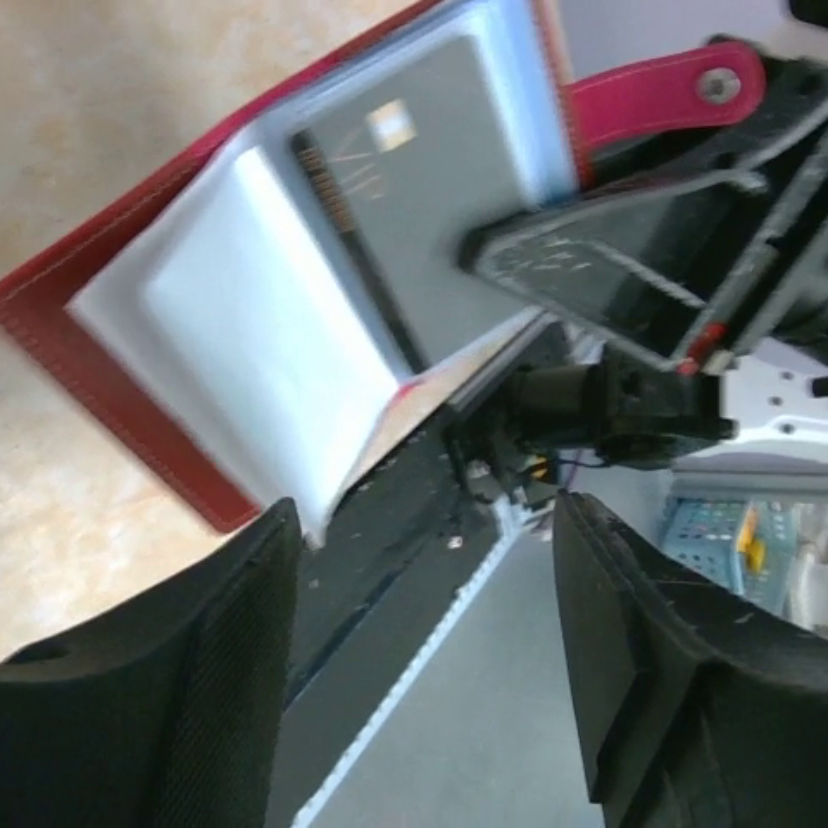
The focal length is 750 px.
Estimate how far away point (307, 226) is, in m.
0.197
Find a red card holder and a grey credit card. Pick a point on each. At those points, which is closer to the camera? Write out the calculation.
Red card holder: pixel (642, 99), depth ≈ 21.5 cm
Grey credit card: pixel (402, 154), depth ≈ 19.4 cm
Depths: 19.4 < 21.5
Closer to the camera: grey credit card
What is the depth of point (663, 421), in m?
0.467
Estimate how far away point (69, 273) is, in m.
0.161
